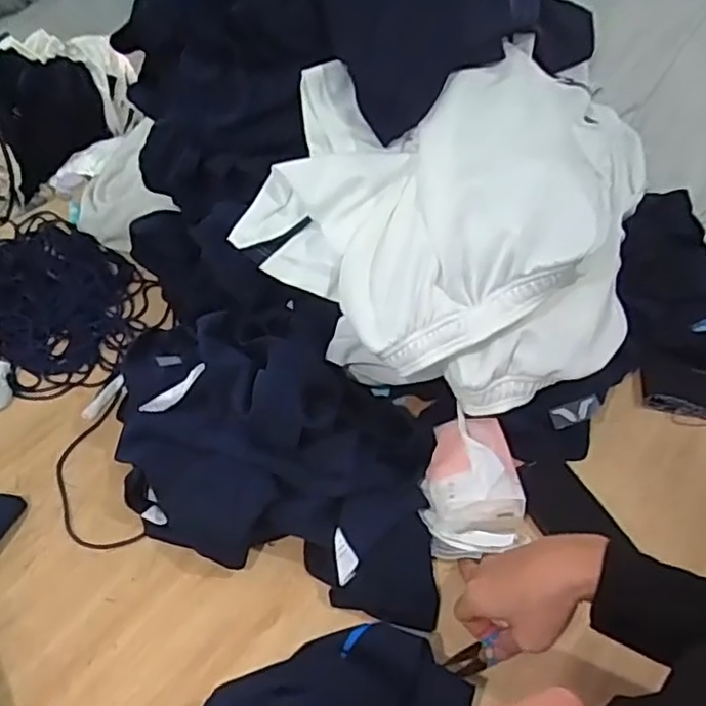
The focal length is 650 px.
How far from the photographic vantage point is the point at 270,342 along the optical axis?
0.715 m

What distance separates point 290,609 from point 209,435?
19.8cm

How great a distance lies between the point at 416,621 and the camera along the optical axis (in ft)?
2.123

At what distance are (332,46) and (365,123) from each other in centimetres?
24.2

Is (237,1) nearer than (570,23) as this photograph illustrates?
Yes

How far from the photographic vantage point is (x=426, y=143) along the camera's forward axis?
0.750 m

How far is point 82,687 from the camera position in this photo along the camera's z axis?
597mm

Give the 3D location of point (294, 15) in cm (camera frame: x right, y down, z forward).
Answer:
(-7.9, -45.4, 88.4)

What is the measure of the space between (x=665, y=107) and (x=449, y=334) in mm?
642

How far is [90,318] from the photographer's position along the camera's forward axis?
3.109 feet

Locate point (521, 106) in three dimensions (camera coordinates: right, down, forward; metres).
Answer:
(0.194, -0.286, 0.766)

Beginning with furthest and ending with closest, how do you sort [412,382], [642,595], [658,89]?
1. [658,89]
2. [412,382]
3. [642,595]

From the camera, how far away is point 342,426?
2.436 ft

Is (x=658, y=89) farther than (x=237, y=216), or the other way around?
(x=658, y=89)

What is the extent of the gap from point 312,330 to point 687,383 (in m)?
0.490

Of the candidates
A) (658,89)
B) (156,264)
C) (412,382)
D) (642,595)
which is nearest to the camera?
(642,595)

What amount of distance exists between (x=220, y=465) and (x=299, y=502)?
92 mm

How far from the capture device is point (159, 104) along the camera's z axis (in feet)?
3.181

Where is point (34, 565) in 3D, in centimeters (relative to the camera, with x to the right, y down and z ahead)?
(-34.7, 23.1, 69.3)

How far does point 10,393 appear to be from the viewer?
0.867 metres

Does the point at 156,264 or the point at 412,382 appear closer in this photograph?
the point at 412,382

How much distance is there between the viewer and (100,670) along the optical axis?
0.604m

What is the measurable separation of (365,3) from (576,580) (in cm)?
81.7
